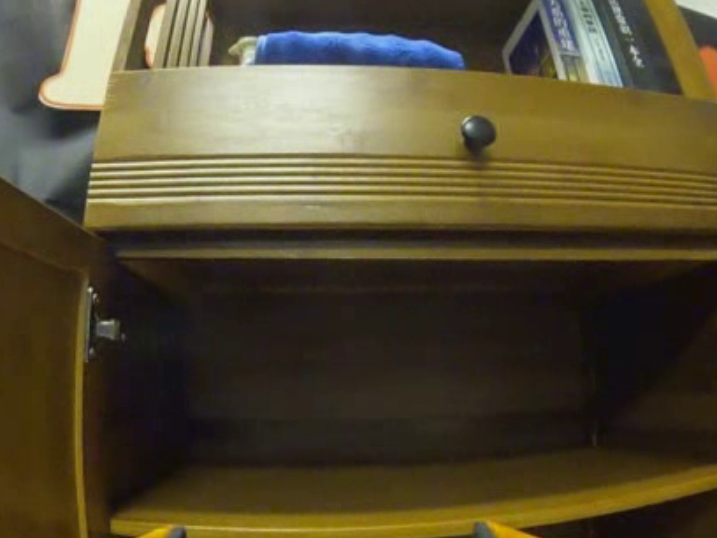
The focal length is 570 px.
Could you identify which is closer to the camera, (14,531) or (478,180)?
(14,531)

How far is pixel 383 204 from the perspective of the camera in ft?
1.211

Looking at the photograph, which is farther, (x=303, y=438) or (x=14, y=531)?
(x=303, y=438)

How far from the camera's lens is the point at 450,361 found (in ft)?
2.300

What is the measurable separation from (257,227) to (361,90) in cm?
14.2

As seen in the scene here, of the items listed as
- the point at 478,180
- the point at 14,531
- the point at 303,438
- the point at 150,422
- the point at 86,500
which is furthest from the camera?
the point at 303,438

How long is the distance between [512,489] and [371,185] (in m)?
0.317

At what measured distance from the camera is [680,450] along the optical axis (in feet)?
1.604

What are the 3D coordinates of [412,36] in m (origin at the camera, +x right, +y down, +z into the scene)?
(0.087, -0.408, 0.798)

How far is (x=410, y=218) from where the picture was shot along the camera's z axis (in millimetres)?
368

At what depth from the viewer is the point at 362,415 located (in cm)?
67.7

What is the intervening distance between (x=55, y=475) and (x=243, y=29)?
30.57 inches

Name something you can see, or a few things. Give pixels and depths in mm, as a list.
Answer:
- blue cloth (354, 51): 426 mm
- small dark knob (480, 132): 375 mm

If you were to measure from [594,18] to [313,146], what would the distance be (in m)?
0.451

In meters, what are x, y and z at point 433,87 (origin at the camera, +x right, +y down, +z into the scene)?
(0.058, -0.156, 0.402)

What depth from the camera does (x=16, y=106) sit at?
706mm

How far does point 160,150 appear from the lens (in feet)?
1.197

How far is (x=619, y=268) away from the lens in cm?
43.2
